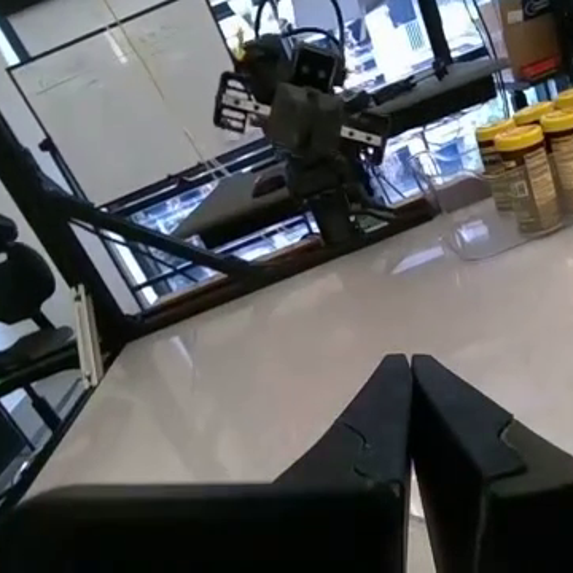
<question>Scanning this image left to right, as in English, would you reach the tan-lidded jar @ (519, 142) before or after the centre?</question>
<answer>After.</answer>
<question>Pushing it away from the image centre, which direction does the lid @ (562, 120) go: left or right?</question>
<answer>Right.</answer>
